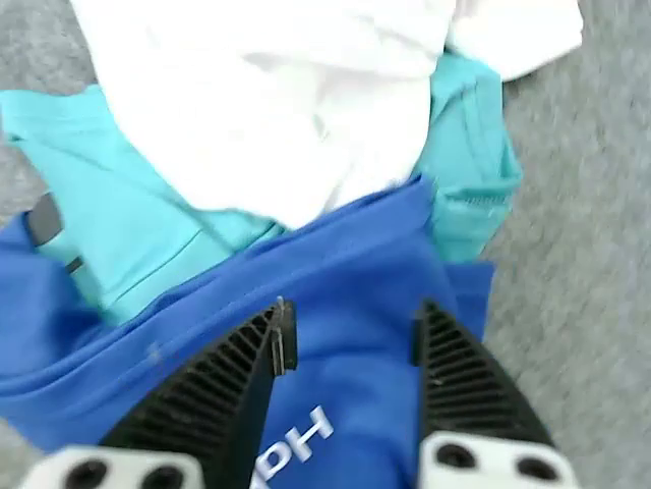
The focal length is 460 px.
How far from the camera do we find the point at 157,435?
82mm

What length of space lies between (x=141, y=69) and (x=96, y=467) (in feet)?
0.512

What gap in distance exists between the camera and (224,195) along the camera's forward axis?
0.183 meters

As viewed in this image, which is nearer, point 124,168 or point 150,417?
point 150,417

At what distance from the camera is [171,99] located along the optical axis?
0.606ft

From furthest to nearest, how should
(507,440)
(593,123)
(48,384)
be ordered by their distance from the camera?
(593,123), (48,384), (507,440)

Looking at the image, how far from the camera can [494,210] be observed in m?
0.217

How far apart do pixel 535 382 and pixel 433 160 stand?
5.05 inches

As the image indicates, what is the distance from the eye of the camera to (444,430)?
8.2 cm

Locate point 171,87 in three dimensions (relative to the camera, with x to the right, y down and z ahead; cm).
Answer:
(-5.7, -6.0, 18.5)

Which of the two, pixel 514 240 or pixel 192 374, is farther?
pixel 514 240

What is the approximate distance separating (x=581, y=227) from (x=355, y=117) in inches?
5.14

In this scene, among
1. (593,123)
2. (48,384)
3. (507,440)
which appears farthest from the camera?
(593,123)

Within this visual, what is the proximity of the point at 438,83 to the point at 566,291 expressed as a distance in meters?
0.125

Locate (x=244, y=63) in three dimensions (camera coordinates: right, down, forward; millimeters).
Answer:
(-28, -71, 190)

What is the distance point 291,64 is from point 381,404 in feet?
0.498

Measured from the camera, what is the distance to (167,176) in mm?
182

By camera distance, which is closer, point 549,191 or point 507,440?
point 507,440

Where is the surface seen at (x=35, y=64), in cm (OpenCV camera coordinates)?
(-11.3, -7.0, 18.8)

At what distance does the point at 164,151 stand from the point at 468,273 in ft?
0.472

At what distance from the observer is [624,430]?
0.836 ft

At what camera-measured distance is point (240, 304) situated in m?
0.180

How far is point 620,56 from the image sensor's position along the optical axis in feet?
0.729
